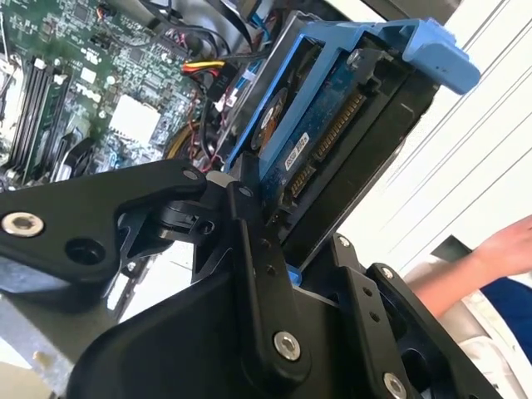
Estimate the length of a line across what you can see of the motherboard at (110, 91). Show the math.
Real size ~ 18.4 cm
Edge pixels: (21, 92), (193, 91)
Apparent size = sqrt((193 - 21)**2 + (92 - 91)**2) = 172 px
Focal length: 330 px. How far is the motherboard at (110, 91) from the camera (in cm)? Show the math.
Depth = focal length * real size / apparent size = 330 * 18.4 / 172 = 35.3 cm
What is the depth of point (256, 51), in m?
0.242
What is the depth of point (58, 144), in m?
0.381
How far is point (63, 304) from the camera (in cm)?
6.4
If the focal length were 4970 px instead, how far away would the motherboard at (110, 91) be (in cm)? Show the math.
Depth = focal length * real size / apparent size = 4970 * 18.4 / 172 = 531.7 cm
